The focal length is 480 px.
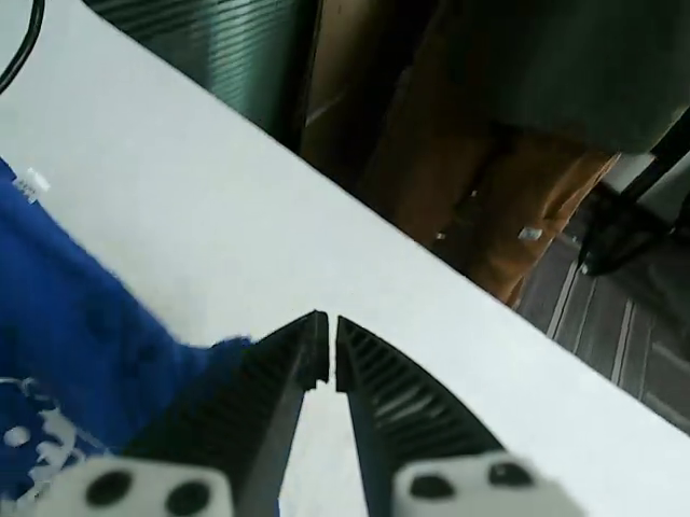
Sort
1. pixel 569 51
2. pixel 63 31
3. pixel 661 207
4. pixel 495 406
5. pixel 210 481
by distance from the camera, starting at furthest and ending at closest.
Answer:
pixel 661 207
pixel 569 51
pixel 63 31
pixel 495 406
pixel 210 481

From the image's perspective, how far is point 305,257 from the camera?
1.653 feet

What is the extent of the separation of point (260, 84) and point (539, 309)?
4.147 feet

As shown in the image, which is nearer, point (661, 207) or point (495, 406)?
point (495, 406)

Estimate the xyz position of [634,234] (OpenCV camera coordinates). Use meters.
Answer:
(1.183, -0.105, 2.079)

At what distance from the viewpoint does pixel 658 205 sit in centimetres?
199.8

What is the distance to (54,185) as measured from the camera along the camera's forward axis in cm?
46.3

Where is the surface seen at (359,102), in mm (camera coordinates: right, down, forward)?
(12, -646, 2012)

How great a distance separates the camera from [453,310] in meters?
0.525

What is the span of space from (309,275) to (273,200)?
0.102 m

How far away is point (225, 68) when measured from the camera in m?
1.310

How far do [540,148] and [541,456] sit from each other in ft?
2.249

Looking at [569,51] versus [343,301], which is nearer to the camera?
[343,301]

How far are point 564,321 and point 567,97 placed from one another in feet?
3.984

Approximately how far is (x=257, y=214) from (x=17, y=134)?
0.246 meters

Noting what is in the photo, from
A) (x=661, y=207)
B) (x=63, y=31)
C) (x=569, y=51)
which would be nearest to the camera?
(x=63, y=31)

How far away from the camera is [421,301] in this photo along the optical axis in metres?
0.518

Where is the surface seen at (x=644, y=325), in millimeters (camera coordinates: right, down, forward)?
(1149, 268, 1951)

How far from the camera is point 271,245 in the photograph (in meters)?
0.500

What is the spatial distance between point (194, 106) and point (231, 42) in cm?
78.7

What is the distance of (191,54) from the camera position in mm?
1174

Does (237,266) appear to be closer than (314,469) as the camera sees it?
No

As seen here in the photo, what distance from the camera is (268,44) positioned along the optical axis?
1403mm
